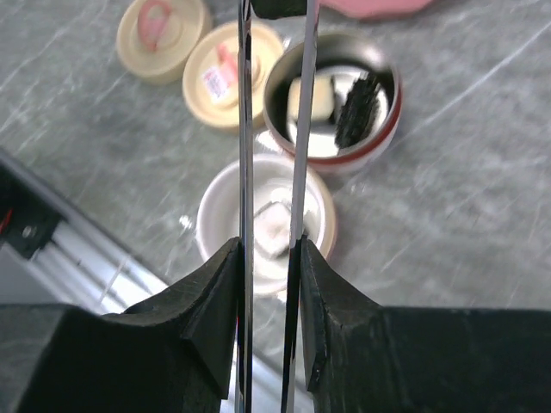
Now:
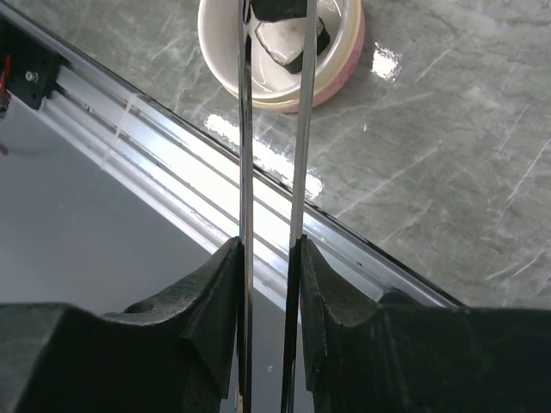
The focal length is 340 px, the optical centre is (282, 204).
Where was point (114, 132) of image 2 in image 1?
[102, 289]
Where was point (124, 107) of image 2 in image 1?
[116, 265]
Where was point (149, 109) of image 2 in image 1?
[141, 269]
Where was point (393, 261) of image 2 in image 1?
out of view
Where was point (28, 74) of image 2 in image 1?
[27, 229]
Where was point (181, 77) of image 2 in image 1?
[173, 245]
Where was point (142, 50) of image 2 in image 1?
[140, 217]
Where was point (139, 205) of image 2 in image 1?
hidden
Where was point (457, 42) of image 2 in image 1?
[412, 243]
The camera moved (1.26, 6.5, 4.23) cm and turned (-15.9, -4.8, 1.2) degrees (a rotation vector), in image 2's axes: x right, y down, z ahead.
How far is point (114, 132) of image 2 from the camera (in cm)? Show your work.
In image 1: (102, 289)
Lens distortion: small
Without the rotation = (102, 289) rotated by (15.9, 4.8, -1.2) degrees = (143, 195)
Disparity in y = 195 - 132 = 63 px
Pixels from centre = 195 - 204 = -9 px
Depth = (focal length * move down - pixels from centre * move ahead) / disparity = (340 * 6.5 - (-9) * 4.23) / 63 = (2210 - (-38.07)) / 63 = 2248.07 / 63 = 35.7 cm
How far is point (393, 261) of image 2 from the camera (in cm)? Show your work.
In image 1: out of view, so can't triangulate
Estimated depth: about 26.8 cm
